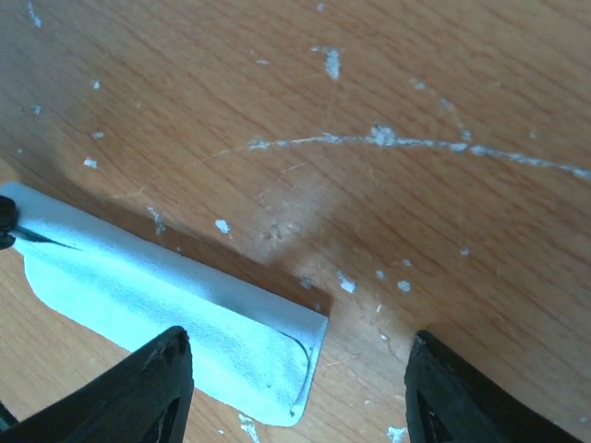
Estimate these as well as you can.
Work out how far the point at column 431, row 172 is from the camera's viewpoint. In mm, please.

About 84 mm from the camera.

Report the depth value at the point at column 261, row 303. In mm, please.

I'd say 109 mm.

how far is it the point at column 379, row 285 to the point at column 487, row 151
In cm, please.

Roughly 4.1 cm.

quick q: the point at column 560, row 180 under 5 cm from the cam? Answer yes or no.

no

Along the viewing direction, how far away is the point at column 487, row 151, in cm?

Somewhere near 7.8 cm.

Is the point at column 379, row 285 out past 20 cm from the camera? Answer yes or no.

no

